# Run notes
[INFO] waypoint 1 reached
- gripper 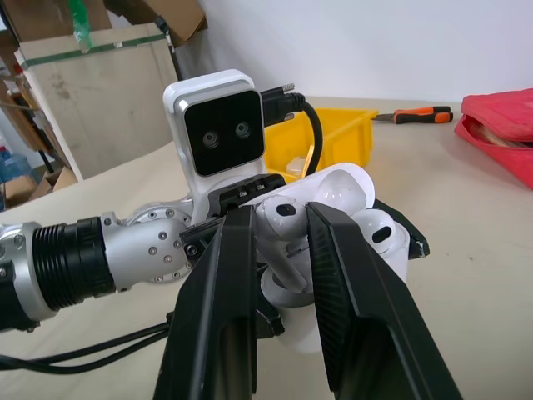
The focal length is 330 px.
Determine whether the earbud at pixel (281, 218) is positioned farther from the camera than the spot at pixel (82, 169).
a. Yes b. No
b. No

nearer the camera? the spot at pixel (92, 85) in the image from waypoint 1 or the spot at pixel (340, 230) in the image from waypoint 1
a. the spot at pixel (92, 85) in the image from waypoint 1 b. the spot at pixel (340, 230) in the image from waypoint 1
b. the spot at pixel (340, 230) in the image from waypoint 1

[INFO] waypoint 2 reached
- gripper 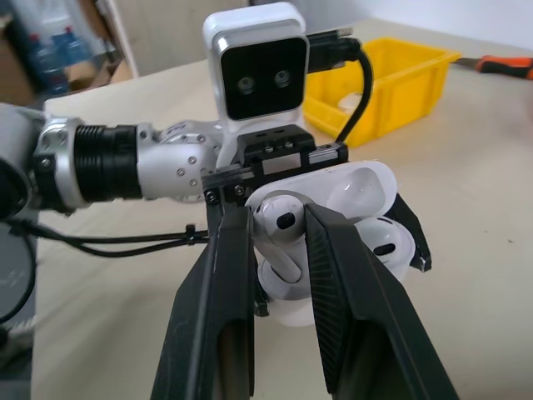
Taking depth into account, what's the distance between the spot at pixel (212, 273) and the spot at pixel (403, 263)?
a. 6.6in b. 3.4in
b. 3.4in

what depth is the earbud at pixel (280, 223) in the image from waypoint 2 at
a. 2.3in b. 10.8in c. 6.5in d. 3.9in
d. 3.9in

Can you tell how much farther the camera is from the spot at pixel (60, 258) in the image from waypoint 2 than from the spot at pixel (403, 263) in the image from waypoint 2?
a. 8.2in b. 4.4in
a. 8.2in

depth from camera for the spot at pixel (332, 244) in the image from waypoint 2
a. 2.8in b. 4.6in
a. 2.8in

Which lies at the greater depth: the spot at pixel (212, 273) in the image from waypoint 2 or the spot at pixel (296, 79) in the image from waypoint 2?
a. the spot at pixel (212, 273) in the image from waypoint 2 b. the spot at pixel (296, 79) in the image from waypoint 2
b. the spot at pixel (296, 79) in the image from waypoint 2

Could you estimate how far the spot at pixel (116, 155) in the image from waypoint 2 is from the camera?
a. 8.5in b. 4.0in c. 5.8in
a. 8.5in

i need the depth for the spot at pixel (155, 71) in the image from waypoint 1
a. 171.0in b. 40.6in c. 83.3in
b. 40.6in

